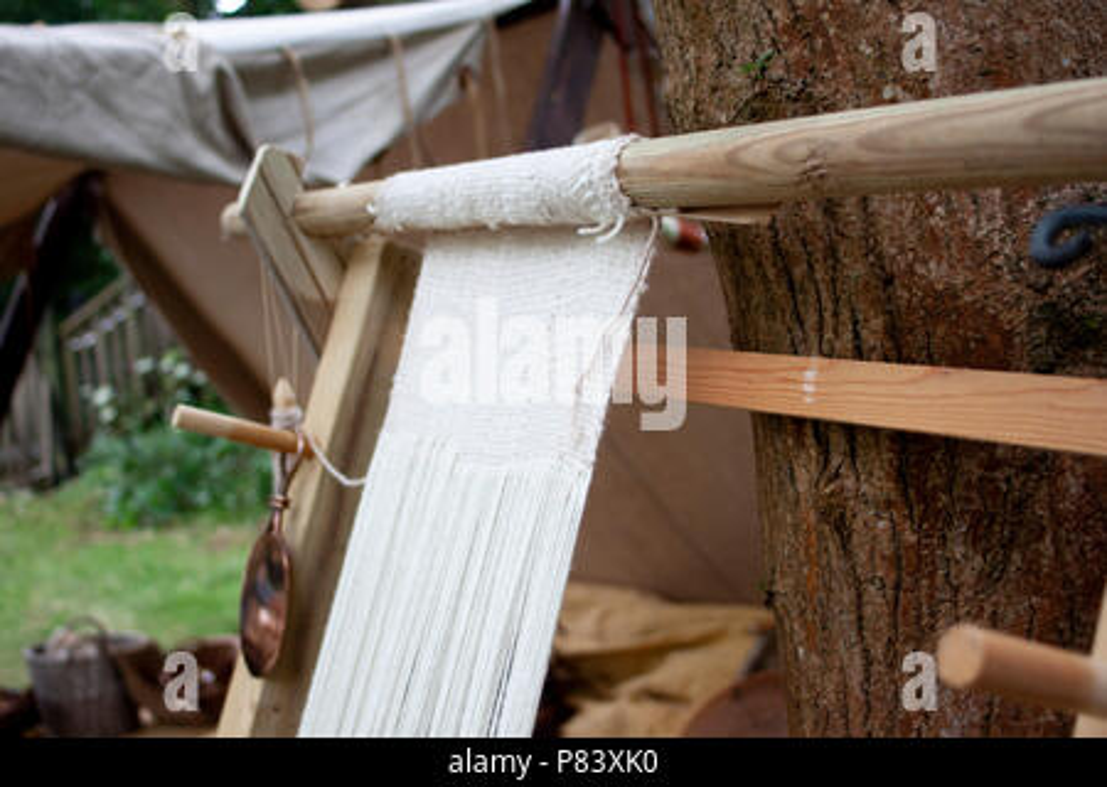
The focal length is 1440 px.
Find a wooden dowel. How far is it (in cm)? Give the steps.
Pixel: (237, 429)
Opposite edges: (173, 414), (311, 448)
Span in the image = sqrt((311 - 173)^2 + (448 - 414)^2) = 142 px
Physical span: about 15.9 cm
Depth = focal length * physical span / span in the image = 1440 * 15.9 / 142 = 161.2 cm
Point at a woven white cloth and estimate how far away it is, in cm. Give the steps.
Pixel: (483, 448)
Opposite edges: (409, 734), (557, 153)
Span in the image = sqrt((557 - 409)^2 + (734 - 153)^2) = 600 px
Physical span: about 61.9 cm
Depth = focal length * physical span / span in the image = 1440 * 61.9 / 600 = 148.6 cm
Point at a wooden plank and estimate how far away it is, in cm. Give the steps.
Pixel: (318, 490)
Opposite edges: (264, 731), (392, 244)
Span in the image = sqrt((392 - 264)^2 + (731 - 244)^2) = 504 px
Physical span: about 59.7 cm
Depth = focal length * physical span / span in the image = 1440 * 59.7 / 504 = 170.6 cm
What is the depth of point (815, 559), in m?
1.52
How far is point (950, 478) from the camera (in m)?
1.43
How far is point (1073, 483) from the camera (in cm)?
141.9
